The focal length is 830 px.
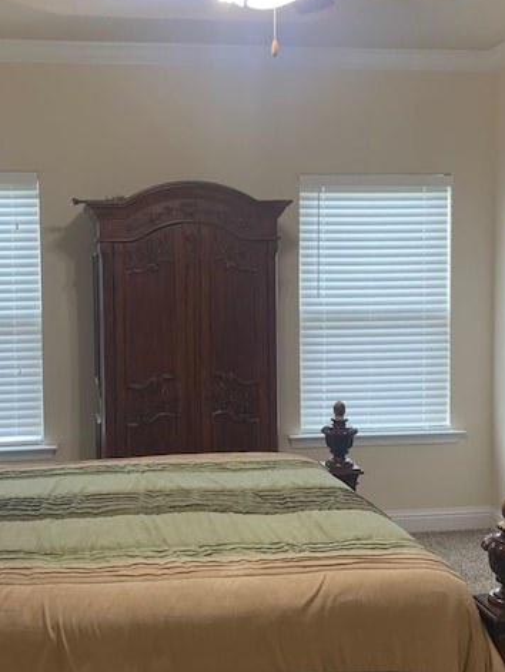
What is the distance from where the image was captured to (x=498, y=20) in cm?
425

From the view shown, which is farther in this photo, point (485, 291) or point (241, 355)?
point (485, 291)

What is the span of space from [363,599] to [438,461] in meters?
3.13

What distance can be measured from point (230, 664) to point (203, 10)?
3.18m

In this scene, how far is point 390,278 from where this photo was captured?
4.98 m

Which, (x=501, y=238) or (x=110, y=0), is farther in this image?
(x=501, y=238)

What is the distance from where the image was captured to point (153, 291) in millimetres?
4151

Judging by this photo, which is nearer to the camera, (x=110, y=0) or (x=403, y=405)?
(x=110, y=0)

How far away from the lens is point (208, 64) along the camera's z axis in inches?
183

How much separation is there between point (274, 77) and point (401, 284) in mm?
1414

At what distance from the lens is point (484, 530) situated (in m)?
5.11

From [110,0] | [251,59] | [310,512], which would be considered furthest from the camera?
[251,59]

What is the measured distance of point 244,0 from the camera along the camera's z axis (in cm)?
263

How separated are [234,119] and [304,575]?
10.4 ft

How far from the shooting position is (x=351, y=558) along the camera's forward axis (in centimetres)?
222

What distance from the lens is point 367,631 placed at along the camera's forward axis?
79.8 inches

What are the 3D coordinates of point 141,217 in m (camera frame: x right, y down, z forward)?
(-0.55, -0.59, 4.12)

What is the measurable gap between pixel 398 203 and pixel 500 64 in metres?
0.98

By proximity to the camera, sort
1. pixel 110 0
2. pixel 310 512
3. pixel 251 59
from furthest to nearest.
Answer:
pixel 251 59, pixel 110 0, pixel 310 512

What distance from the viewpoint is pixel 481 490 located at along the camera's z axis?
5.15 m

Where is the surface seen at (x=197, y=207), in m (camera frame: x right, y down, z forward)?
(-0.28, -0.65, 4.19)

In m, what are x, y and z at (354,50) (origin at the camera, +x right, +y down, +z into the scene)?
(0.58, -1.62, 4.75)

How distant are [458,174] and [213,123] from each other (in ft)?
4.89
